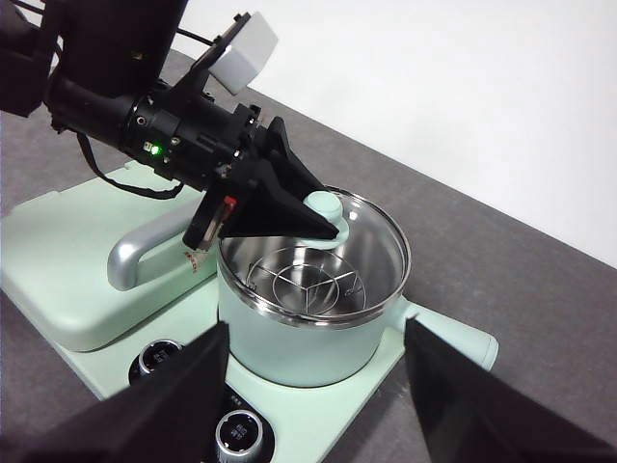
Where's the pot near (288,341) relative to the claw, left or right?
Left for the pot near (288,341).

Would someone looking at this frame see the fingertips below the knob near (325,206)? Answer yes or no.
Yes.

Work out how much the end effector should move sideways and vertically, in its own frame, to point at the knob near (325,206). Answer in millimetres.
Go 6 millimetres right and 29 millimetres down.

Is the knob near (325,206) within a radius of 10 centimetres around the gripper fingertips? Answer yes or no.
No

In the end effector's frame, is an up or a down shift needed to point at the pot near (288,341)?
You'd move down.

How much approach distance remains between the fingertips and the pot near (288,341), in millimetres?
Approx. 160 millimetres.

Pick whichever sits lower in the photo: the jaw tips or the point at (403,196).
The jaw tips are lower in the photo.

